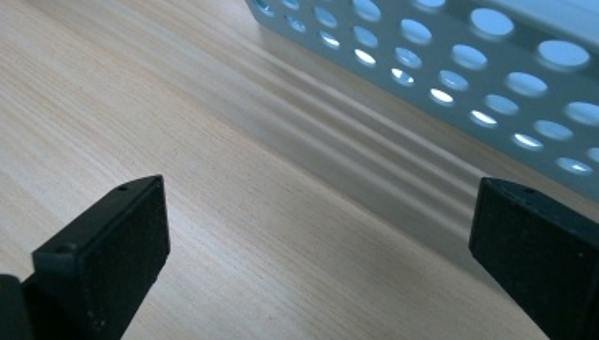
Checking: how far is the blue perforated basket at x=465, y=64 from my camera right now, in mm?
97 mm
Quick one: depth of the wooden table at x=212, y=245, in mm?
149 mm
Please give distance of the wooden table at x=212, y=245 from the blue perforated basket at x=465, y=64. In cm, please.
11.4 cm
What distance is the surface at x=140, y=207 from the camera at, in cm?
7.1 cm
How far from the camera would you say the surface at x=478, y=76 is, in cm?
9.8 cm
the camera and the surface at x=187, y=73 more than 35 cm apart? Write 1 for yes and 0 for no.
0
